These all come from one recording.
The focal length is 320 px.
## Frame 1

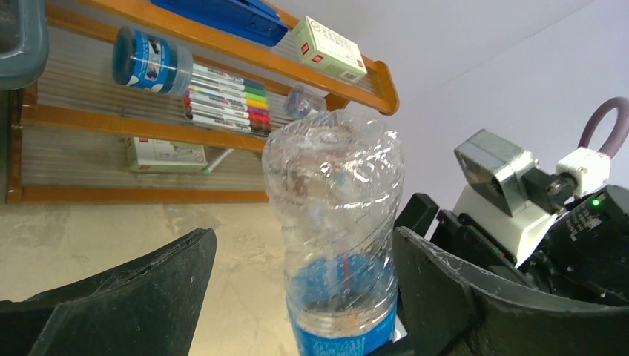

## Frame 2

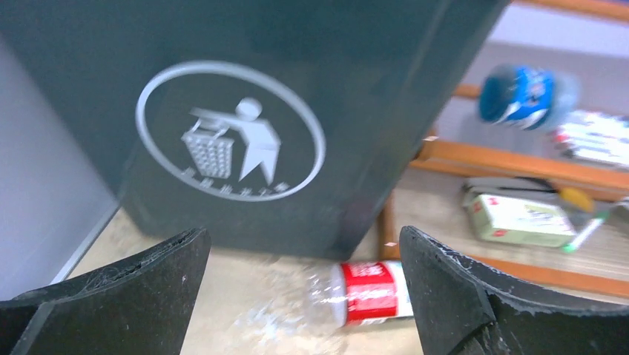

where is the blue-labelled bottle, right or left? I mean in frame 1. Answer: left
